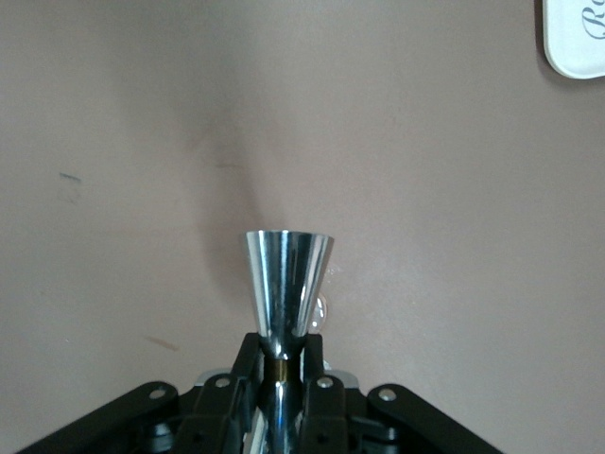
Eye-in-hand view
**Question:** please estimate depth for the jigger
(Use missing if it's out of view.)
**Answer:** 14 cm

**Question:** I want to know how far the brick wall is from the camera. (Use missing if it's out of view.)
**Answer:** missing

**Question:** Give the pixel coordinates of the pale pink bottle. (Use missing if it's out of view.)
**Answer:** missing

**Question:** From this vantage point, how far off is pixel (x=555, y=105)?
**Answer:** 31 cm

